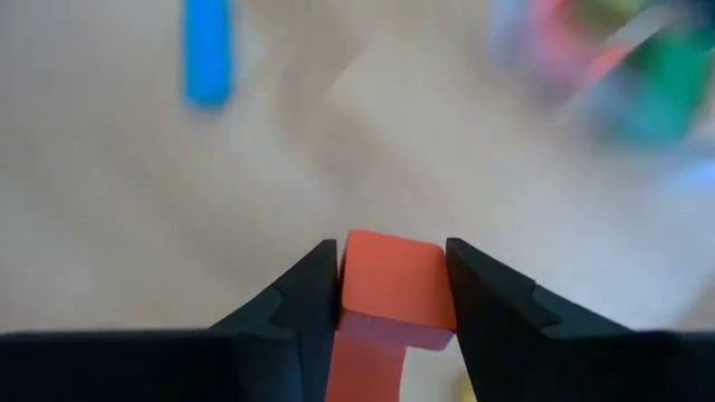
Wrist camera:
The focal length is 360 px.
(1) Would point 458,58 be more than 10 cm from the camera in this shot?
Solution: yes
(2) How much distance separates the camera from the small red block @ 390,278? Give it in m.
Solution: Its depth is about 0.097 m.
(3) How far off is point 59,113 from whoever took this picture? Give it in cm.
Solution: 24.4 cm, roughly.
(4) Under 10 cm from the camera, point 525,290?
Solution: yes
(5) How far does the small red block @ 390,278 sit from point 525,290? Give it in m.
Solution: Roughly 0.035 m.
